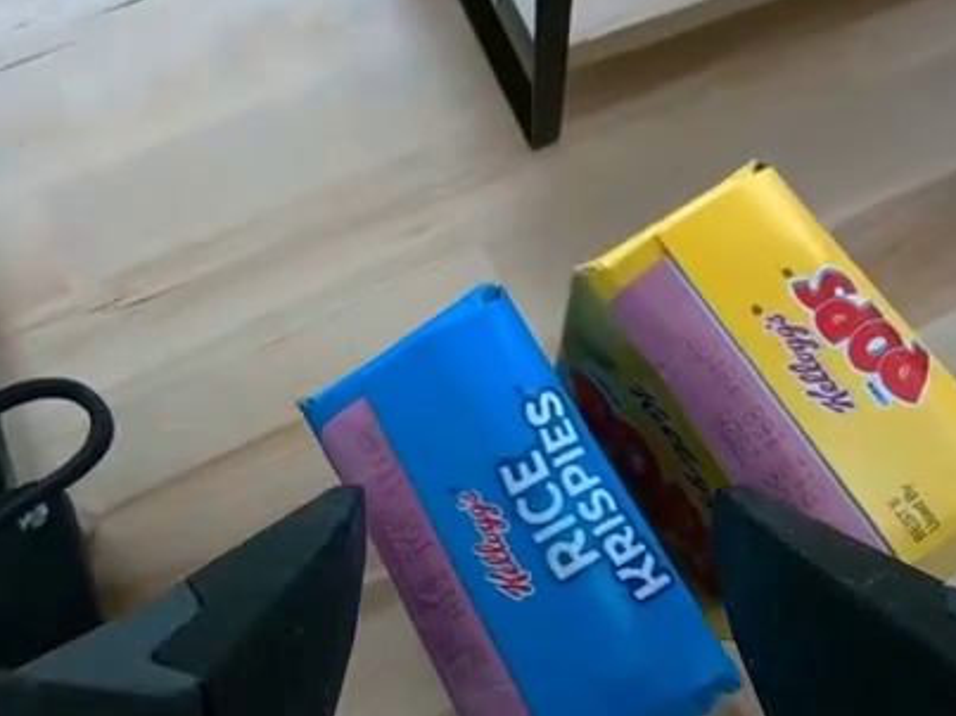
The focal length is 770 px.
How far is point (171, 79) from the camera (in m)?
0.296
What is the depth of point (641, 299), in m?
0.127
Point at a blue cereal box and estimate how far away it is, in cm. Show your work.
Location: (520, 548)
Opposite edges: (411, 615), (623, 484)
Apparent size = √((623 - 411)² + (615 - 484)²) = 249 px
Real size ≈ 4.1 cm
Depth = focal length × real size / apparent size = 770 × 4.1 / 249 = 12.7 cm
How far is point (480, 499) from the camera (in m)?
0.124
